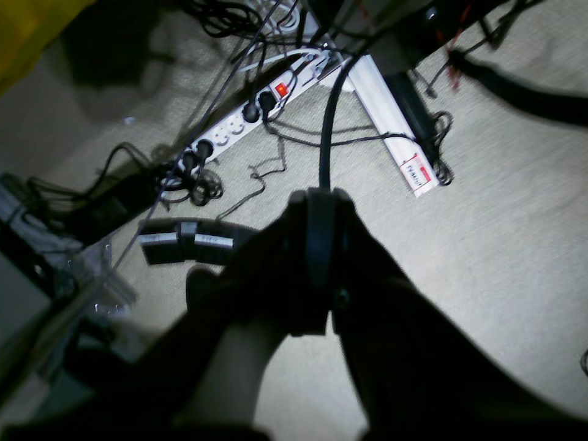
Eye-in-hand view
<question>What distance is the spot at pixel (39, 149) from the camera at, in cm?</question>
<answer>80.9cm</answer>
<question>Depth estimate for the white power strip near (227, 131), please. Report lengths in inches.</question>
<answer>27.4in</answer>
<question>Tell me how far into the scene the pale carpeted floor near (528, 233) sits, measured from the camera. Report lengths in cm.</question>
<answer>86.4cm</answer>
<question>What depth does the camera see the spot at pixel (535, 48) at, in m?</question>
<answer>0.738m</answer>
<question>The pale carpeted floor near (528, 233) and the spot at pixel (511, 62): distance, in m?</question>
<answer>0.440m</answer>
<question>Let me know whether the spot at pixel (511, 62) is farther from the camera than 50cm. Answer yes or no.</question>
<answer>Yes</answer>
